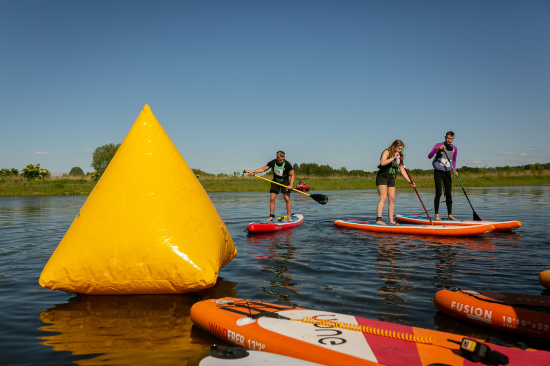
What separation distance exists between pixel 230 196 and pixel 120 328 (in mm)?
20623

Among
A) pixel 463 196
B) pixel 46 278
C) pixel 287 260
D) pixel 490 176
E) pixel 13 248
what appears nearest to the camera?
pixel 46 278

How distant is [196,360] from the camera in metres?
2.17

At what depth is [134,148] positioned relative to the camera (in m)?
4.11

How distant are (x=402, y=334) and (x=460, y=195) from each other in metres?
20.6

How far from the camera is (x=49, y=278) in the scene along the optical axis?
368 centimetres

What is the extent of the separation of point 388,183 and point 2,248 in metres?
8.19

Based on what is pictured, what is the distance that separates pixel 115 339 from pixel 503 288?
3.99 m

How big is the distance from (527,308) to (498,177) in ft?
119

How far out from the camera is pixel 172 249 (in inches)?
142

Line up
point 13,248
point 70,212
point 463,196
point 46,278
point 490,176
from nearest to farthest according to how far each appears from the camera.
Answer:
point 46,278 → point 13,248 → point 70,212 → point 463,196 → point 490,176

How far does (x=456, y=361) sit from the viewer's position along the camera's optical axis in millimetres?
1990

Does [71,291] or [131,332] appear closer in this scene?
[131,332]

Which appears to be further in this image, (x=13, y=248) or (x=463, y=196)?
(x=463, y=196)

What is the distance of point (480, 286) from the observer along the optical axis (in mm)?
4004

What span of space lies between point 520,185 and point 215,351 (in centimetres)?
3415

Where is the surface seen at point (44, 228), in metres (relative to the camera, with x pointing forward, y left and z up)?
(9.15, 5.96, -1.19)

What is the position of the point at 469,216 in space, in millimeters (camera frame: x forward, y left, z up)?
(10555, -5800, -987)

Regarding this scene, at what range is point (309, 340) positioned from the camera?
2342 mm

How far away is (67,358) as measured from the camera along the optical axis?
2.66 m

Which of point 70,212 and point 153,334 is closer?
point 153,334

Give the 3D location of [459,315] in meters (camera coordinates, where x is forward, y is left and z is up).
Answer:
(3.10, -1.62, -1.17)

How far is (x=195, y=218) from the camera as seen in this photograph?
3.96 meters
